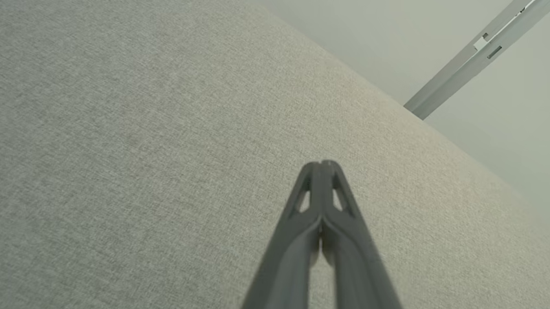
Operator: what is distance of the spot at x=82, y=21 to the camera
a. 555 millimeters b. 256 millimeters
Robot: b. 256 millimeters
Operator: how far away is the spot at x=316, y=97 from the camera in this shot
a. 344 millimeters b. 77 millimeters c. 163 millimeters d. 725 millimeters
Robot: a. 344 millimeters
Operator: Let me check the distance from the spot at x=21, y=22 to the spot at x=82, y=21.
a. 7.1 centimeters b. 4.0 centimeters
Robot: b. 4.0 centimeters
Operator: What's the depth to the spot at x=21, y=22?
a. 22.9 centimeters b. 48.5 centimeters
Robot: a. 22.9 centimeters
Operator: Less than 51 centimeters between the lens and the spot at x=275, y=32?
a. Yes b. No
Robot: a. Yes
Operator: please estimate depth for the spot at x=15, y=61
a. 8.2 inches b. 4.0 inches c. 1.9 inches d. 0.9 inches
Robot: a. 8.2 inches
